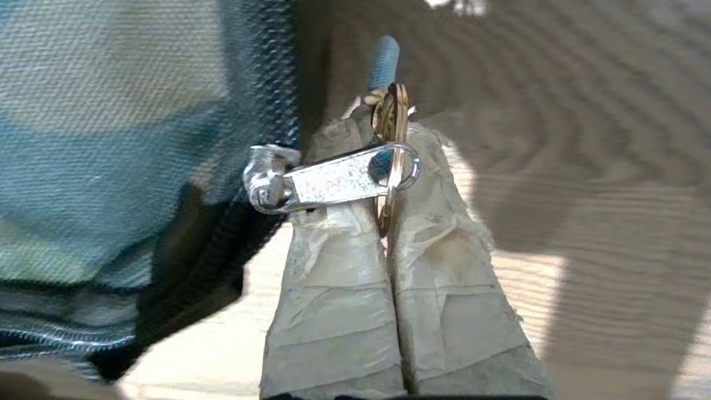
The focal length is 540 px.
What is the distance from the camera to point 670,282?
33.3 centimetres

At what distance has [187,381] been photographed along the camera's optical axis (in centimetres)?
39.8

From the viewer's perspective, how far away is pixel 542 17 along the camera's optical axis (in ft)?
0.86

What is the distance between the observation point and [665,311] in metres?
0.34

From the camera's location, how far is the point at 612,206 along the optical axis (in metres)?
0.31

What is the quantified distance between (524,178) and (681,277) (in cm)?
11.7

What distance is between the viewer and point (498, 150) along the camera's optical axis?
29.8 cm

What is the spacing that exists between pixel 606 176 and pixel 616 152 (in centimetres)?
1.4

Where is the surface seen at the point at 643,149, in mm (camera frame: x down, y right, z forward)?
(-27, 152, 294)

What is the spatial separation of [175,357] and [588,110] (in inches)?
12.29

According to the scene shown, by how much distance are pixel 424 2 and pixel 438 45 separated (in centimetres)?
2.3

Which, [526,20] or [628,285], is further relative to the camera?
[628,285]

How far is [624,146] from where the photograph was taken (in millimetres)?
293

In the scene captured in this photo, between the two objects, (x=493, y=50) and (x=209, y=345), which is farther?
(x=209, y=345)

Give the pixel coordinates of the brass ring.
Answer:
[392,109]

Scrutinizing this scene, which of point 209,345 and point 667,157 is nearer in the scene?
point 667,157

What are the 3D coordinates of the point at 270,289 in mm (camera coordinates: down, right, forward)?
(56, -54, 342)

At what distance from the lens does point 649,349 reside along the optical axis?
36.0 centimetres
